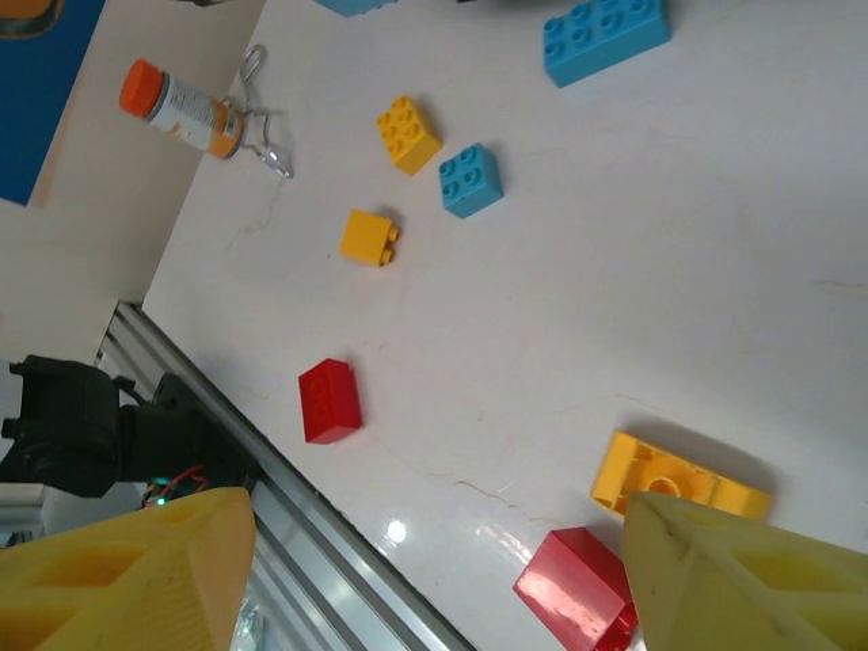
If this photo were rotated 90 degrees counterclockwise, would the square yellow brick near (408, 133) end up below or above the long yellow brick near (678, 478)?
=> Below
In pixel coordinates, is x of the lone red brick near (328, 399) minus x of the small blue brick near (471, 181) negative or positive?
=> Negative
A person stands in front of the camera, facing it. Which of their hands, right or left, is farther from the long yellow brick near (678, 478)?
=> Right
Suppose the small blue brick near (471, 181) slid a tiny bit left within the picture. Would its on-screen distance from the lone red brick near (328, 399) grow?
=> No
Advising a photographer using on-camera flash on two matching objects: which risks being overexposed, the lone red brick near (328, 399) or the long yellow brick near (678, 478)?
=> The long yellow brick
